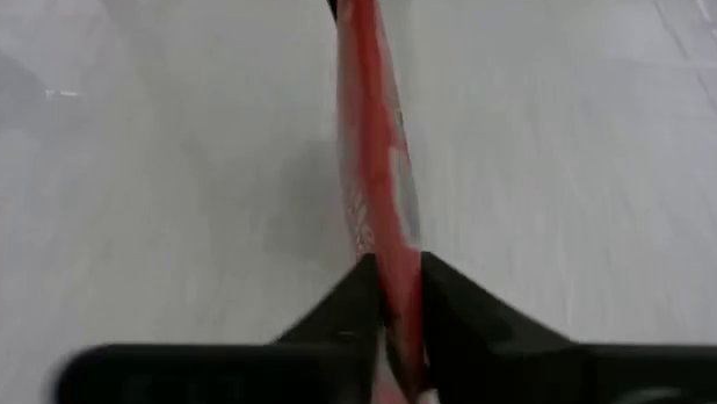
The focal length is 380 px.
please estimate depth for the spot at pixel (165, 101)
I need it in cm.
about 22.5 centimetres
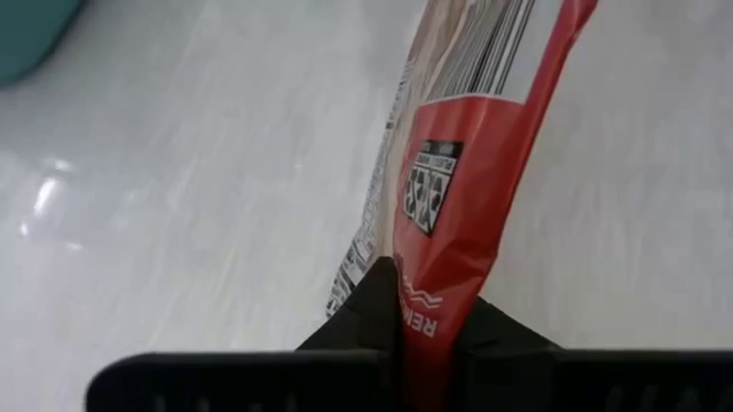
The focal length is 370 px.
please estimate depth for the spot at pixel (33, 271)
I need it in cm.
about 19.6 centimetres
